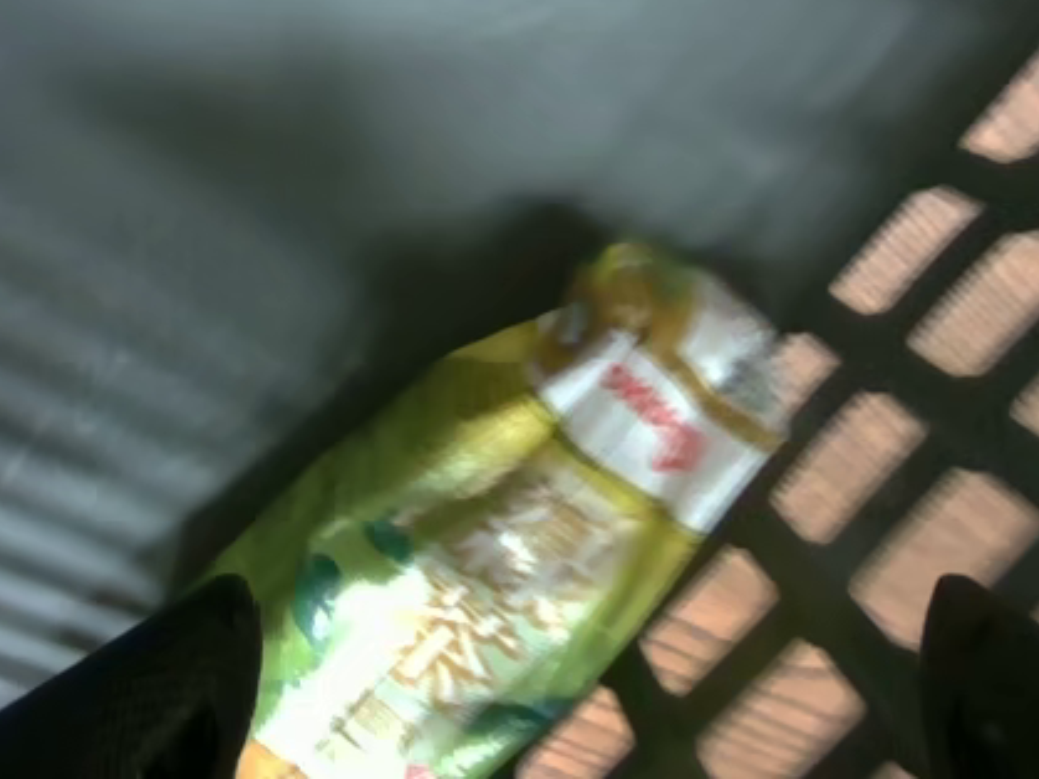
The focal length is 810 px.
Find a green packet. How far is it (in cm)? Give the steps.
Position in the image: (459, 564)
Edges: (387, 407), (601, 671)
Apparent span = √((601 − 387)² + (671 − 407)²) = 340 px
Actual span ≈ 5.8 cm
Depth = focal length × actual span ÷ apparent span = 810 × 5.8 ÷ 340 = 13.8 cm
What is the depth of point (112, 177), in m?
0.134
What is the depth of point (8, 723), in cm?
6.2
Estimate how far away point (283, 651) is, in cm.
12.7
